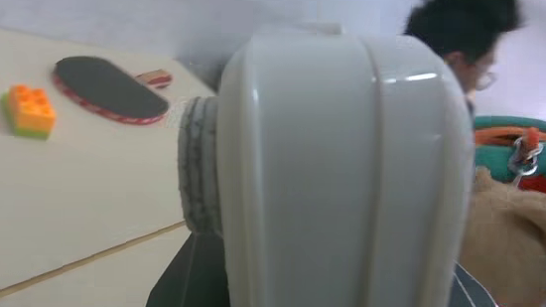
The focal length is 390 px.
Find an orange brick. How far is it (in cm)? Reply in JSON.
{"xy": [27, 108], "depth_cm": 32.9}
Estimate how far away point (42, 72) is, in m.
0.420
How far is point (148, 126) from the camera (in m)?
0.456
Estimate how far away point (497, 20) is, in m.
0.849
